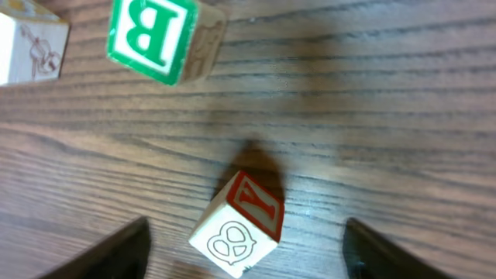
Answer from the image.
1. How far should the end effector advance along its axis to be level with the small wooden block at column 35, row 31? Answer in cm. Number only.
4.5
2. Q: lateral offset of the small wooden block at column 35, row 31 from the end effector's fingertips. Answer in cm.
left by 9.1
3. Up or down, going by the wrist camera, to point the end effector at the small wooden block at column 35, row 31?
up
